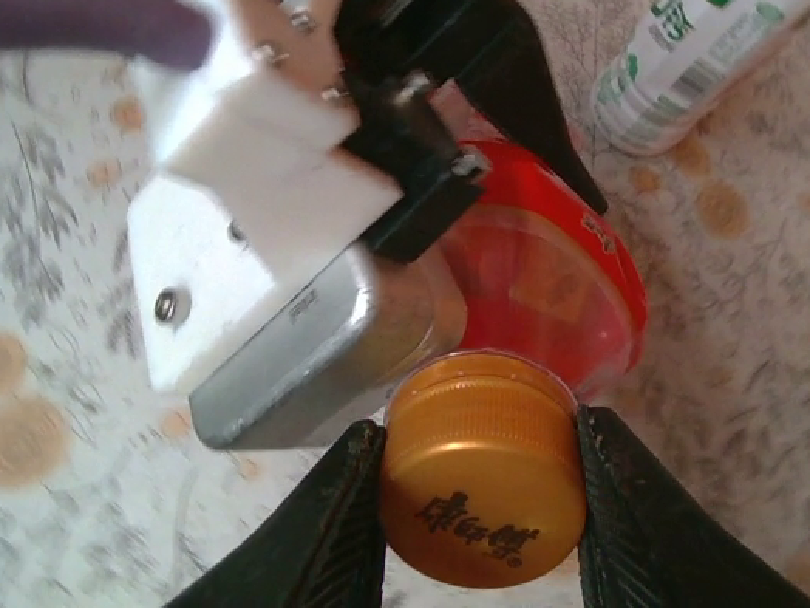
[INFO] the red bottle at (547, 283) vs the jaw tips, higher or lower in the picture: higher
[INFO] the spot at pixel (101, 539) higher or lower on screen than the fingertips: lower
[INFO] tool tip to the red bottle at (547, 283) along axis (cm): 2.9
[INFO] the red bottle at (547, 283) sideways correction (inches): 0.5 right
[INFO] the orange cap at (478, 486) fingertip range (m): 0.014
